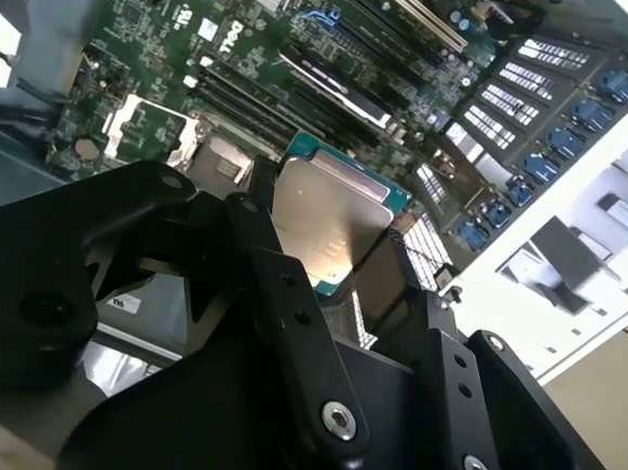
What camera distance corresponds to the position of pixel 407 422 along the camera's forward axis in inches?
3.06

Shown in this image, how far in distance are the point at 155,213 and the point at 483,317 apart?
1.695 ft

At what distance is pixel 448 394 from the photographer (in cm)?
8.0

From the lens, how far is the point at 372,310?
136 millimetres

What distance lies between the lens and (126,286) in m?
0.097

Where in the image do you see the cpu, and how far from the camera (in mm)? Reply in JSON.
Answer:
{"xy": [328, 219], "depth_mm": 144}

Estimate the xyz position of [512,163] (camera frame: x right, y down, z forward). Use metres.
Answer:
(0.131, -0.048, 0.282)

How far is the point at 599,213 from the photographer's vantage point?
45.0 cm

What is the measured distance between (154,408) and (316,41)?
0.331 meters

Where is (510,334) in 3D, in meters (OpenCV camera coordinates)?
(0.255, 0.129, 0.554)

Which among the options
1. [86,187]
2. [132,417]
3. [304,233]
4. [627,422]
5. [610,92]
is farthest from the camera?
[627,422]

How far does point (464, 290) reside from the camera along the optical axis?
0.285 m

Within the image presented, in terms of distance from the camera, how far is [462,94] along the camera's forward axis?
0.364m

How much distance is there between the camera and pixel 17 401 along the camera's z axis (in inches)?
2.19

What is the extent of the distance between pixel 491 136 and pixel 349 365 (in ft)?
0.907

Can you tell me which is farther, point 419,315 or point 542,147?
point 542,147

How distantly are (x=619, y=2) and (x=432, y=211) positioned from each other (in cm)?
17.2

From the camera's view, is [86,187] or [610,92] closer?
[86,187]
